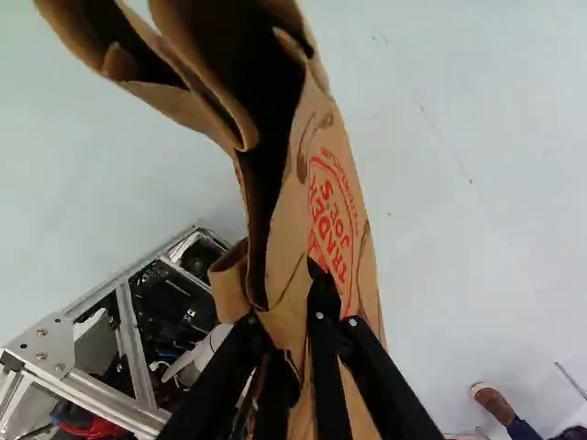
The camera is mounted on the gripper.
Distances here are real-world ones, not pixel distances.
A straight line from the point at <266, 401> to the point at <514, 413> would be 1565 mm long.
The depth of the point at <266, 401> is 86 mm.
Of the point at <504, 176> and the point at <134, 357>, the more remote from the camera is the point at <504, 176>.
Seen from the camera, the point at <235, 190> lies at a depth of 708 mm.
